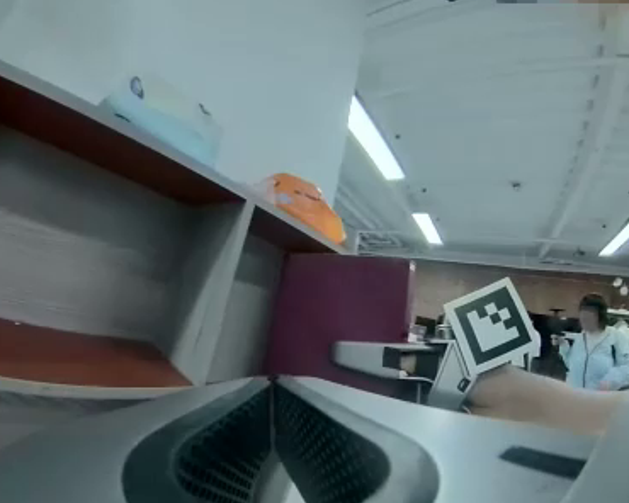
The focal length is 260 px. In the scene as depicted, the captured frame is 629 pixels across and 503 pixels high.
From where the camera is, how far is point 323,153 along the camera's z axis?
611 millimetres

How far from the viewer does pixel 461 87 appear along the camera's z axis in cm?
174.4

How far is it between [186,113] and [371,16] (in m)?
1.89

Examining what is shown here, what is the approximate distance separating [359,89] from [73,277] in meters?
2.42

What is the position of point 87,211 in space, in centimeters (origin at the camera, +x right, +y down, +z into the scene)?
(-26.2, -4.6, 22.8)

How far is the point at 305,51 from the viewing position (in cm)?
53.3

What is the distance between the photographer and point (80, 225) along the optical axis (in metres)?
0.22

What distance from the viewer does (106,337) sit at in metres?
0.25

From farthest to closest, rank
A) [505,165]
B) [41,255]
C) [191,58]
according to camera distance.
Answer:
[505,165]
[191,58]
[41,255]

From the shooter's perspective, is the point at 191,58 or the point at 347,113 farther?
the point at 347,113

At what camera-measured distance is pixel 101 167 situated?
9.17 inches

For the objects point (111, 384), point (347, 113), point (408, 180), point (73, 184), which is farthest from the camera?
point (408, 180)

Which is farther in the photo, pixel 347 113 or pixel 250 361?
pixel 347 113

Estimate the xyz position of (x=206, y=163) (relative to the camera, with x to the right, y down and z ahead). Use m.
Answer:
(-0.110, -0.091, 0.241)

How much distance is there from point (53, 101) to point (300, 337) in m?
0.33

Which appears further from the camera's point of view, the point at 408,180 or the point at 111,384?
the point at 408,180

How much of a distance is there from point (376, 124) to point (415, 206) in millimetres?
2416

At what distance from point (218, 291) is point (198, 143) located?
156 mm

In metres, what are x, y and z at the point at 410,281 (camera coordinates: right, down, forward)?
(0.104, 0.032, 0.274)

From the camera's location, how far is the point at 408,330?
26.5 centimetres

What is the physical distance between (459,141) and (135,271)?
293.1cm

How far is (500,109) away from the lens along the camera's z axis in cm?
182.2

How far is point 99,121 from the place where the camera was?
0.14 metres
